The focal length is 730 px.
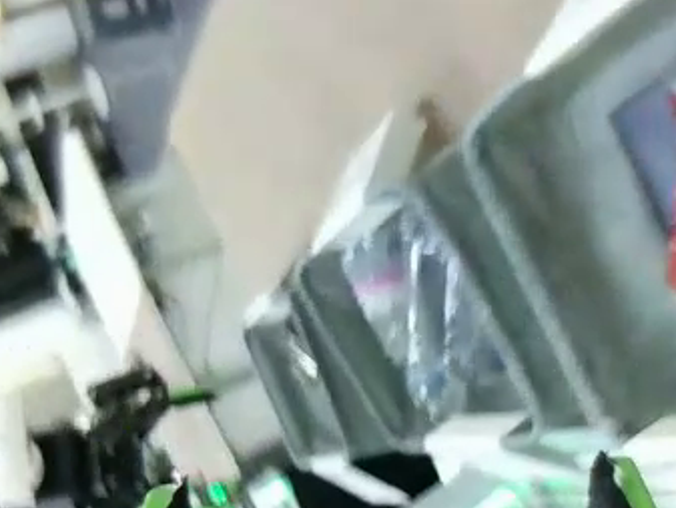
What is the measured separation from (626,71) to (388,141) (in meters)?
0.221

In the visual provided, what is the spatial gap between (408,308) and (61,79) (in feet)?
16.427

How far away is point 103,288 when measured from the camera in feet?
8.880

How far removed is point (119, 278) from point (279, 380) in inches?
57.81

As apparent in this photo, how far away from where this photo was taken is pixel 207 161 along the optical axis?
1.137 metres

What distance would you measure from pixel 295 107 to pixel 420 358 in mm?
319

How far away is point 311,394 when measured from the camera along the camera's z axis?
1.033 metres

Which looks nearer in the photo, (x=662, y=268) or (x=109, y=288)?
(x=662, y=268)

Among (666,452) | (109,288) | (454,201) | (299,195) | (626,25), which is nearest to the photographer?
(626,25)

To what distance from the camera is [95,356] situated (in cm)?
571.7

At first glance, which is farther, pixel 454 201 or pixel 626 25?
pixel 454 201

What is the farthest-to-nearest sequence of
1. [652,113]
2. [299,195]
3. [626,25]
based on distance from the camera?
[299,195] > [652,113] > [626,25]

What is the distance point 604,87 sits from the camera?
16.67 inches

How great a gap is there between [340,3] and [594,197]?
333mm

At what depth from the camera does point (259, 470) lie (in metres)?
2.178

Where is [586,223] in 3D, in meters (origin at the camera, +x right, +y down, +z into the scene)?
(0.159, -0.021, 0.451)

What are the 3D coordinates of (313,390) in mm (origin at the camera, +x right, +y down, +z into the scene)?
(-35, 194, 1032)

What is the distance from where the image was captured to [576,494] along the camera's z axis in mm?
848

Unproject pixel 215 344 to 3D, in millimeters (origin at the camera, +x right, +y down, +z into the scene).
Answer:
(-411, 298, 2417)

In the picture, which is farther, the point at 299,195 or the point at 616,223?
the point at 299,195

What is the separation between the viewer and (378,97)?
67.3 centimetres

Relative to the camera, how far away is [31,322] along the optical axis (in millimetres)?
5850

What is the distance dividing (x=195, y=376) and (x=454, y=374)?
158.6cm
